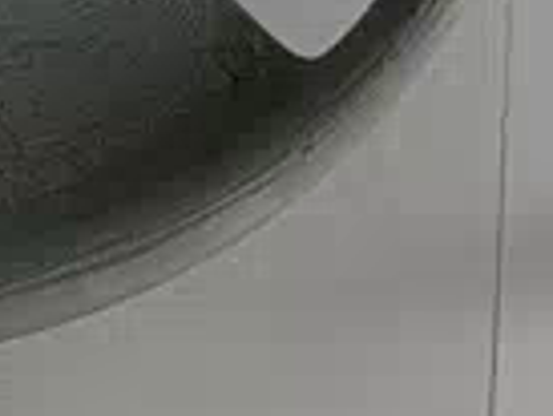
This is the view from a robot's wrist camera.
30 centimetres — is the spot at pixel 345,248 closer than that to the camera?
no
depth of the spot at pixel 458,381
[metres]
around 0.457 metres
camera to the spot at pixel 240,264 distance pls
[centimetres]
around 46.2 centimetres
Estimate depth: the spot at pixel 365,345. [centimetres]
around 45.9 centimetres
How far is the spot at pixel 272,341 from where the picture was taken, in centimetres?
around 45.8 centimetres
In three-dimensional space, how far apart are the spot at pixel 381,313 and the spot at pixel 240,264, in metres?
around 0.079 metres
